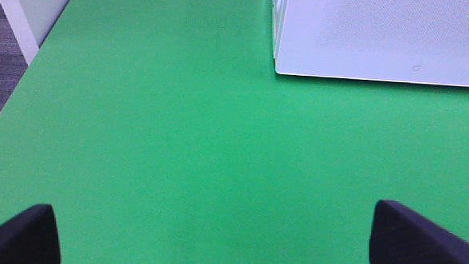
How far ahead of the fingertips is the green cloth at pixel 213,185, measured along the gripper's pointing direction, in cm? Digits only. 28.4
